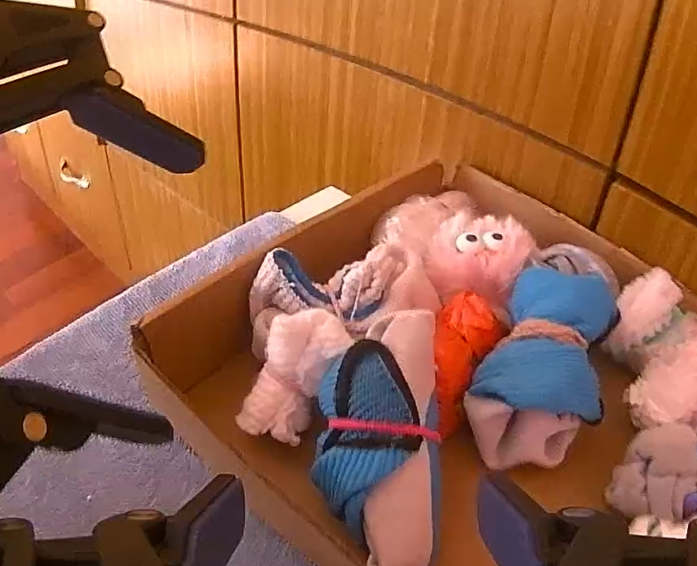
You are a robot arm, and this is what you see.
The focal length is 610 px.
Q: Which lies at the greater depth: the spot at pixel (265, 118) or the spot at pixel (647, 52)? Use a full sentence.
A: Out of the spot at pixel (265, 118) and the spot at pixel (647, 52), the one further from the camera is the spot at pixel (265, 118).
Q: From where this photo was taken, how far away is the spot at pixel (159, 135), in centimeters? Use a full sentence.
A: From the viewpoint of this photo, the spot at pixel (159, 135) is 20.7 centimeters away.
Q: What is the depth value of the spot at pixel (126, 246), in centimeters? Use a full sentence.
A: The distance from the camera to the spot at pixel (126, 246) is 91.8 centimeters.
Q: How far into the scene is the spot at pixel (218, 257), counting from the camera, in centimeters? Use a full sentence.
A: From the lens, the spot at pixel (218, 257) is about 36.4 centimeters away.
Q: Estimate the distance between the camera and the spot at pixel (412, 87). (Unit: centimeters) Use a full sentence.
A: The spot at pixel (412, 87) lies at roughly 38.4 centimeters from the camera.
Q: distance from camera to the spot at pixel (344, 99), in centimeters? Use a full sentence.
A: The z-distance from the camera to the spot at pixel (344, 99) is 43.5 centimeters.
